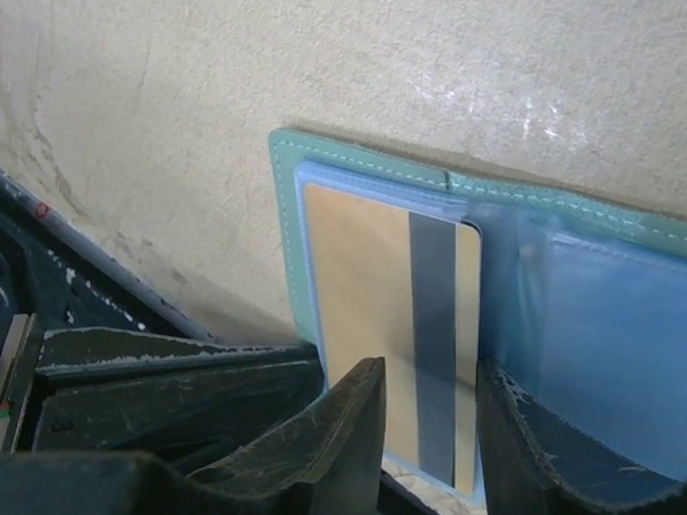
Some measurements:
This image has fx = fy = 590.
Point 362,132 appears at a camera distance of 151 mm.
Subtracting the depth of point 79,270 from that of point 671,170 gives -192 mm.
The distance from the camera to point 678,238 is 106 mm.
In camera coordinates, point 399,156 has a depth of 146 mm.
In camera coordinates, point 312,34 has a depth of 149 mm.
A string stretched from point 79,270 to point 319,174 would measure 180 mm.
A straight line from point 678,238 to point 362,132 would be 80 mm long.
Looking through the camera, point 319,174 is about 161 mm away.
